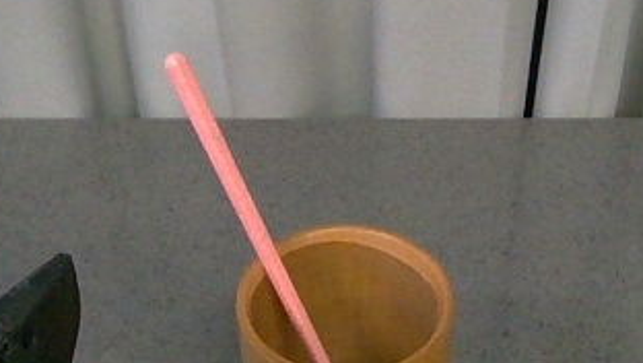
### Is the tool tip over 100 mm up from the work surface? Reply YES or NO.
YES

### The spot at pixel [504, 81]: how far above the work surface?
33 mm

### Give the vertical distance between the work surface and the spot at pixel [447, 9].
98 mm

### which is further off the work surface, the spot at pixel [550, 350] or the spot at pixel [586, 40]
The spot at pixel [586, 40]

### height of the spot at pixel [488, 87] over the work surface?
29 mm

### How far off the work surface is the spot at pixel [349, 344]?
71 mm

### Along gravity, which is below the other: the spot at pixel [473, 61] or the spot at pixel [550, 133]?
The spot at pixel [550, 133]

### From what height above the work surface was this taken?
350 mm

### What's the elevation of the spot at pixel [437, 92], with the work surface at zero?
23 mm

